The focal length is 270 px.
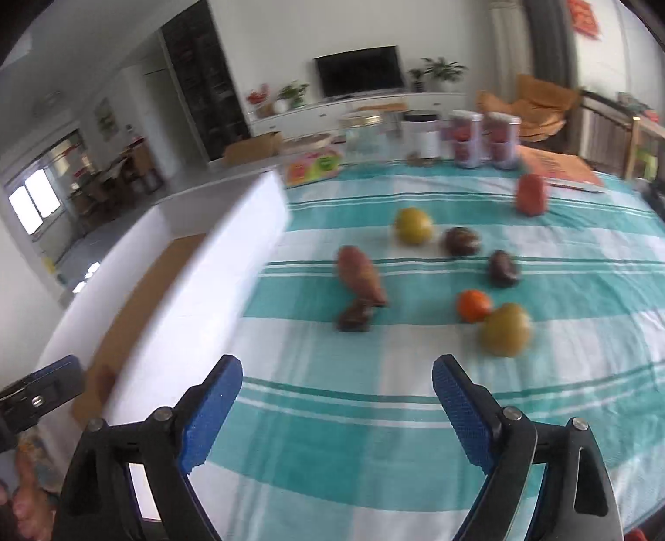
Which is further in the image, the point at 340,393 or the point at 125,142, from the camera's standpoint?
the point at 125,142

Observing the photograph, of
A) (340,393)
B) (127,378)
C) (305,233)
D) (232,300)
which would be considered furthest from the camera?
(305,233)

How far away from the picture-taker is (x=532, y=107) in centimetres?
133.6

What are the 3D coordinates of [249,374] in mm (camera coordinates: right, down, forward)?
(-83, 103, 244)

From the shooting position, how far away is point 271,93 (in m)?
2.481

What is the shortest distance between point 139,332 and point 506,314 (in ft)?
1.492

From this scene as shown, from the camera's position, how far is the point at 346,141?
1.710 ft

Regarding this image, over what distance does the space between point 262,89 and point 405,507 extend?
3319mm

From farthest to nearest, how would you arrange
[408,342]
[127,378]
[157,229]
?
1. [157,229]
2. [408,342]
3. [127,378]

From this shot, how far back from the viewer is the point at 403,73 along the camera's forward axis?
2.100 m

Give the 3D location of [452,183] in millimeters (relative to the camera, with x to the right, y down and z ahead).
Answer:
(217, -161, 436)

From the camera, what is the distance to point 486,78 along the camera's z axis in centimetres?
184.3

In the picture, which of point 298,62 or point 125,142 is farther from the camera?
point 125,142

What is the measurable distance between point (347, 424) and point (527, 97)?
2563mm

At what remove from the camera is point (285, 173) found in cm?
55.4

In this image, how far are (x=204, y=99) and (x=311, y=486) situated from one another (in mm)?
3559

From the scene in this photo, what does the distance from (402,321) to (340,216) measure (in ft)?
0.731

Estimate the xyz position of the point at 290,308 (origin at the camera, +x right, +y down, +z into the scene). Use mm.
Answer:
(-47, 43, 299)

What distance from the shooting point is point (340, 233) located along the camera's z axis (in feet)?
1.263

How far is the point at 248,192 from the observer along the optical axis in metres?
0.333

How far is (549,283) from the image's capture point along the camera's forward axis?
0.236 meters

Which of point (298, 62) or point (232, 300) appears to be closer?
point (232, 300)

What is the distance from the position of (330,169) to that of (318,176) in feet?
0.095
